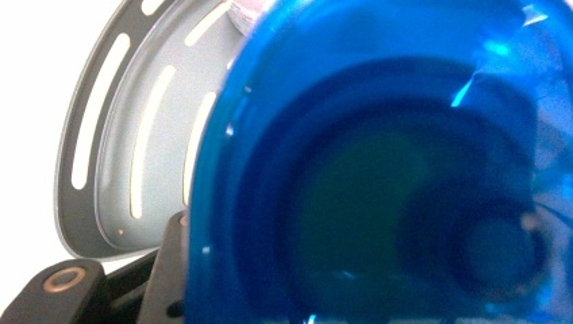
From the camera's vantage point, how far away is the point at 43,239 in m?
0.22

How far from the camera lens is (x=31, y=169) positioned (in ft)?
0.73

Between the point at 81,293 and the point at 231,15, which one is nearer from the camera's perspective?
the point at 81,293

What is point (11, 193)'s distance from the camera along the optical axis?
0.22 metres

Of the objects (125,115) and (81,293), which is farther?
(125,115)

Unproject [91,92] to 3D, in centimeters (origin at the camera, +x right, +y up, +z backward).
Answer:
(-13.3, 4.8, -19.8)

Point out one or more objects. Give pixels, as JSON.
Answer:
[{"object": "blue cup", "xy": [377, 176]}]

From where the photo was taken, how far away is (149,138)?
222 mm

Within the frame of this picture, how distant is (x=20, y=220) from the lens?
220 mm

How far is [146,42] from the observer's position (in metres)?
0.22

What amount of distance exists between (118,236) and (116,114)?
92 millimetres

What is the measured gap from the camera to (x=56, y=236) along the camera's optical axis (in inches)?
8.62

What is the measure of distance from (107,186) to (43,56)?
120 mm

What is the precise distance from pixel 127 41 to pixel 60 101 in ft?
0.25

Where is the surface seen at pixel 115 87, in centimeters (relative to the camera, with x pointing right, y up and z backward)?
(-12.8, 5.6, -21.9)

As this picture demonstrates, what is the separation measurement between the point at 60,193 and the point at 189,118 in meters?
0.10

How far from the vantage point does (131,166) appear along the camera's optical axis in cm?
22.0

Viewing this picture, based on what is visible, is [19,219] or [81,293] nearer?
[81,293]
